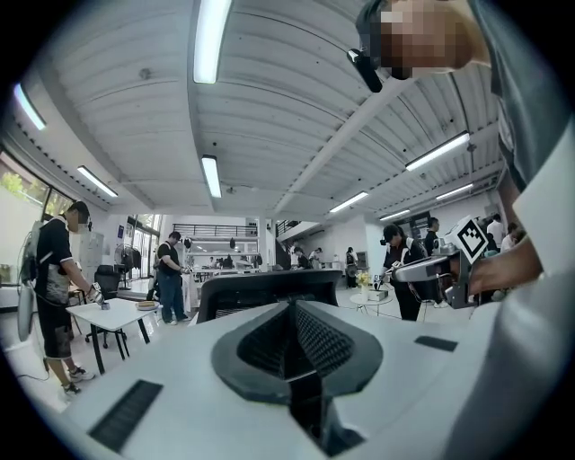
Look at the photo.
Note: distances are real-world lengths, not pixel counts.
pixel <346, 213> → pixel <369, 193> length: 4.6 ft
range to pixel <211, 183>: 6.9 ft
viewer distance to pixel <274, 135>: 5.6 ft
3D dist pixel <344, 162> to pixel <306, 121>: 3.7 ft
